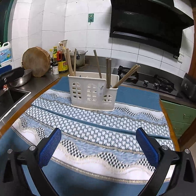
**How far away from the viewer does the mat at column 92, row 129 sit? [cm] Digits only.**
31.3

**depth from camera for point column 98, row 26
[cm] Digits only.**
88.2

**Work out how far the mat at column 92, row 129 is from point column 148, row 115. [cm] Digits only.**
26.5

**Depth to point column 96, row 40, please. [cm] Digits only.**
98.8

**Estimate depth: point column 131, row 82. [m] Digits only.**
0.746

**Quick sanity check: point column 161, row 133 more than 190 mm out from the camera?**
yep

